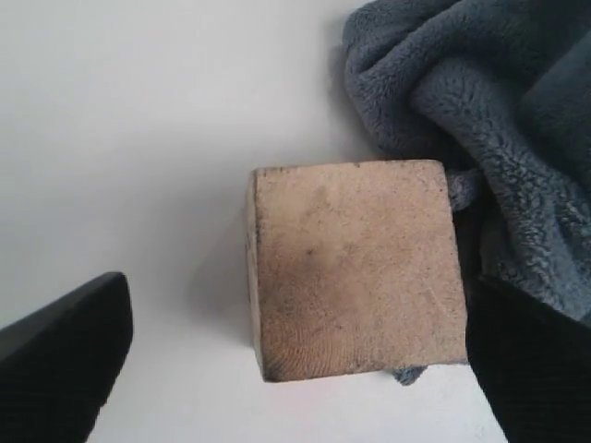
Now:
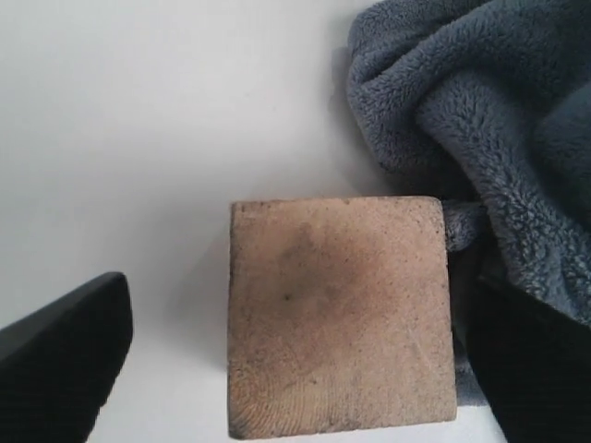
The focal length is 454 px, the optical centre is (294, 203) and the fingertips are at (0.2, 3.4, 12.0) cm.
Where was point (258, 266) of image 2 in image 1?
[281, 224]
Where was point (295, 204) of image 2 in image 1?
[312, 169]
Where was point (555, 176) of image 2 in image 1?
[542, 137]
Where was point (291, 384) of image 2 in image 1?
[319, 329]
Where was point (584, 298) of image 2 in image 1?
[578, 240]
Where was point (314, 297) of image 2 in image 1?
[334, 251]
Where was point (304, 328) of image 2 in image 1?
[327, 279]
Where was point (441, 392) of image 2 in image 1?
[456, 334]
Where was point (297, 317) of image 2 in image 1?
[320, 269]
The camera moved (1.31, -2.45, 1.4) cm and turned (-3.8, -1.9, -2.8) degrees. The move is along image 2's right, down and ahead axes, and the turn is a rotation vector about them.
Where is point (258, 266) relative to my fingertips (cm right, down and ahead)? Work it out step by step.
In image 1: (281, 224)
Lens distortion: small
With the camera's turn undone = (281, 224) rotated by (3.8, 1.9, 2.8) degrees = (296, 194)
Shift in y = 194 − 266 = -72 px
Pixels from centre = 194 − 203 = -9 px
Depth = (focal length × move down − pixels from centre × move ahead) / shift = (454 × (-2.45) − (-9) × 1.4) / (-72) = (-1112.3 − (-12.6)) / (-72) = -1099.7 / (-72) = 15.3 cm
Right of the camera = (x − centre x) × depth / focal length = (258 − 294) × 15.3 / 454 = -1.2 cm
Down from the camera = (y − centre y) × depth / focal length = (266 − 203) × 15.3 / 454 = 2.1 cm
Offset = (right, down, depth) − fingertips = (-1.2, 2.1, 15.3) − (0.2, 3.4, 12.0) = (-1.4, -1.3, 3.3) cm
Between the fingers? no
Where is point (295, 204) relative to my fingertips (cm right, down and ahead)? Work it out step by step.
In image 1: (312, 169)
Lens distortion: small
With the camera's turn undone = (312, 169) rotated by (3.8, 1.9, 2.8) degrees = (330, 140)
Shift in y = 140 − 204 = -64 px
Pixels from centre = 140 − 203 = -63 px
Depth = (focal length × move down − pixels from centre × move ahead) / shift = (454 × (-2.45) − (-63) × 1.4) / (-64) = (-1112.3 − (-88.2)) / (-64) = -1024.1 / (-64) = 16.0 cm
Right of the camera = (x − centre x) × depth / focal length = (295 − 294) × 16.0 / 454 = 0.0 cm
Down from the camera = (y − centre y) × depth / focal length = (204 − 203) × 16.0 / 454 = 0.0 cm
Offset = (right, down, depth) − fingertips = (0.0, 0.0, 16.0) − (0.2, 3.4, 12.0) = (-0.2, -3.4, 4.0) cm
Between the fingers? no
